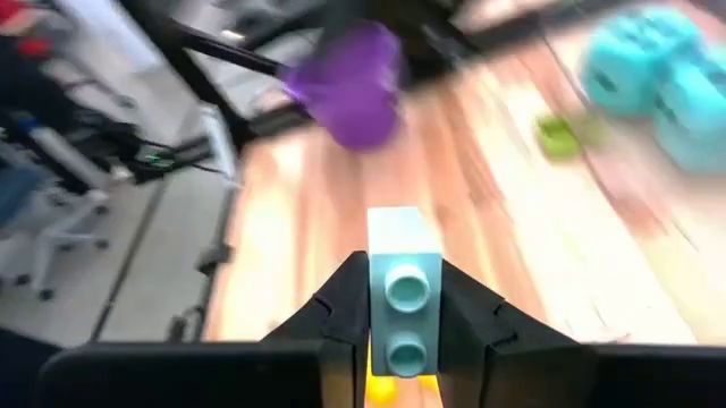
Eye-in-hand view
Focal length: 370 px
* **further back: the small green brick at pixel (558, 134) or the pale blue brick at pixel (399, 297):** small green brick
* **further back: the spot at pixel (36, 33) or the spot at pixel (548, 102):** spot at pixel (36, 33)
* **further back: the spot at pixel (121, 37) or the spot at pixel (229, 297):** spot at pixel (121, 37)
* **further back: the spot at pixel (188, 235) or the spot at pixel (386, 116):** spot at pixel (188, 235)
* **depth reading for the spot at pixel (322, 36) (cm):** 49.8
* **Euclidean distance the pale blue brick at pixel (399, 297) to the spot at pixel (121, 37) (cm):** 443.3
